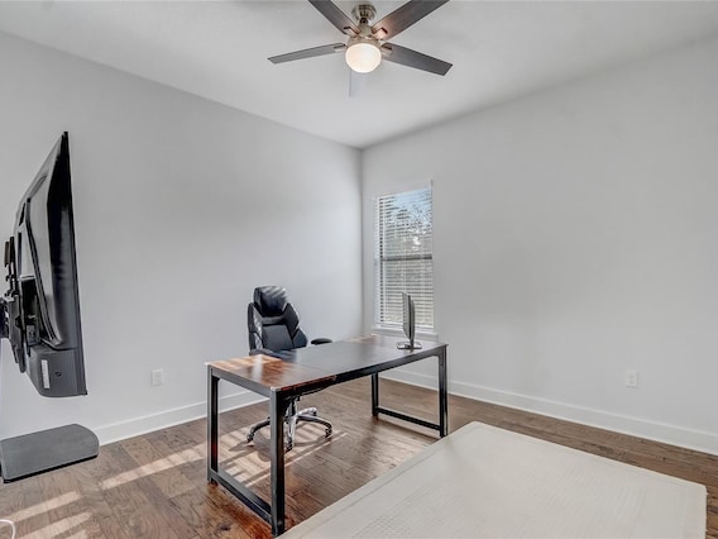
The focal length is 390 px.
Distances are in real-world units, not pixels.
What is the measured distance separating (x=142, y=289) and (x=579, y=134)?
374 centimetres

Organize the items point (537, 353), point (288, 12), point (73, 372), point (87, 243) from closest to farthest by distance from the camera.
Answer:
1. point (73, 372)
2. point (288, 12)
3. point (87, 243)
4. point (537, 353)

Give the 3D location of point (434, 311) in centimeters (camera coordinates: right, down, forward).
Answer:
(81, 45, 417)

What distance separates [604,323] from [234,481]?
2860 millimetres

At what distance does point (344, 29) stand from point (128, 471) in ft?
9.63

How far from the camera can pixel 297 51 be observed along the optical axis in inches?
100

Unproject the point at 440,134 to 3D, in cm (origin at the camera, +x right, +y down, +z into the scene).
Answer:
(87, -143, 412)

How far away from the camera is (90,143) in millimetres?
2864

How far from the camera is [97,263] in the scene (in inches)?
113

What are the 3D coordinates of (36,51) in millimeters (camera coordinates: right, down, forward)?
(-2179, -1472, 2651)

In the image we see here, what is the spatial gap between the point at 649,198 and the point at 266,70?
9.91 feet

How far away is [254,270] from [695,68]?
3811mm

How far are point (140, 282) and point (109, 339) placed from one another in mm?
472

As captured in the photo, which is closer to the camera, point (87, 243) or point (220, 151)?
point (87, 243)

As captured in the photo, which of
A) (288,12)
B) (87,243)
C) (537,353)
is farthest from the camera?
(537,353)

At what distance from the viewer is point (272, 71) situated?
3.01 meters

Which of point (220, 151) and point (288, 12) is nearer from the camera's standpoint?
point (288, 12)

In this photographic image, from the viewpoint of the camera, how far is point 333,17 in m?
2.03

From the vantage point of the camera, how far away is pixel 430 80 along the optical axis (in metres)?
3.17

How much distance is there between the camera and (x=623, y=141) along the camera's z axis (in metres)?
2.95

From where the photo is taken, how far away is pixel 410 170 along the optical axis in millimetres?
4424

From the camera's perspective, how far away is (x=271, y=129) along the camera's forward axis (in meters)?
3.98

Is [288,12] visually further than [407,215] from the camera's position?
No
